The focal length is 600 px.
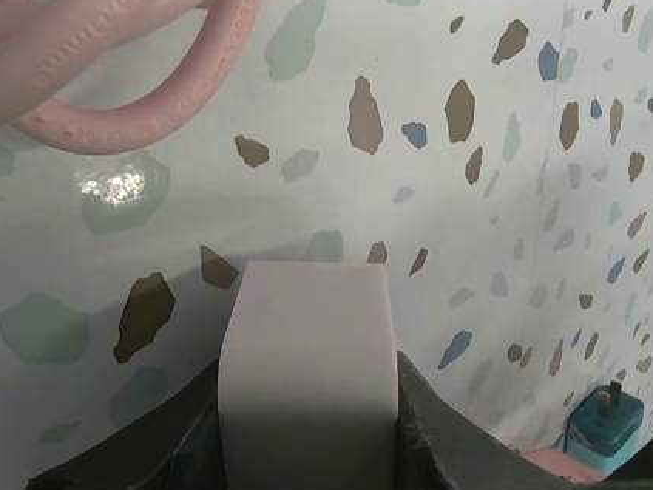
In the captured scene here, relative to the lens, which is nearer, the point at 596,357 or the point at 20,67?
the point at 20,67

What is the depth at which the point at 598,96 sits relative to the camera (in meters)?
0.24

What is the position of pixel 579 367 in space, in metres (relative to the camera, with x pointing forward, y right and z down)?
(0.314, 0.135, 0.065)

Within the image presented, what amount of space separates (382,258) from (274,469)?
0.281 feet

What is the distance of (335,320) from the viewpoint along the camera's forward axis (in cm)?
11.4

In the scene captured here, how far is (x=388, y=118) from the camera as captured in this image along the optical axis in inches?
6.46

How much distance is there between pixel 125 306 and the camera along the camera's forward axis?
12.9 centimetres

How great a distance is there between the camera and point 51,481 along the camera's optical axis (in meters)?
0.07

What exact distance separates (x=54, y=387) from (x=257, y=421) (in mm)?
48

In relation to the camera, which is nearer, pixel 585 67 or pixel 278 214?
pixel 278 214

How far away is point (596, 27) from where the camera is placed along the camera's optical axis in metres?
0.22

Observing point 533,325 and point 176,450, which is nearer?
point 176,450

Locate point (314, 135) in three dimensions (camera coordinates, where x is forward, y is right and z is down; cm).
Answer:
(14.9, -0.3, -2.7)

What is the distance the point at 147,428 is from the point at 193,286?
0.160 feet

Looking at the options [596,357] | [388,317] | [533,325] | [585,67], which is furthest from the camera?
[596,357]

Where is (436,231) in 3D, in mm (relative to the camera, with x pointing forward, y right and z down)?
(193, 35, -4)

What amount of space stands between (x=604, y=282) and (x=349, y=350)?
23.9 centimetres

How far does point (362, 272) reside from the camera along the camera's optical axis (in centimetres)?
13.0

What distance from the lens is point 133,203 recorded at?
4.85 inches

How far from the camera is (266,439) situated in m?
0.10

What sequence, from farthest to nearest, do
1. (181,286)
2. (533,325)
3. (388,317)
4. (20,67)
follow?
(533,325) > (181,286) > (388,317) > (20,67)

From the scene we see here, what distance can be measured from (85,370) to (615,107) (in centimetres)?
22.9
